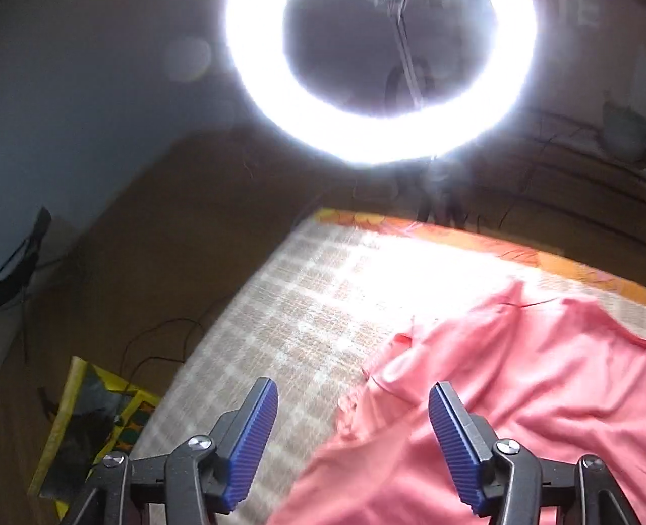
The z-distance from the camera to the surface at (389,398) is 212 mm.
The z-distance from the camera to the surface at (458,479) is 65 mm.
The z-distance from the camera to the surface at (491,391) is 184 mm.
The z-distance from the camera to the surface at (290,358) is 270 mm.
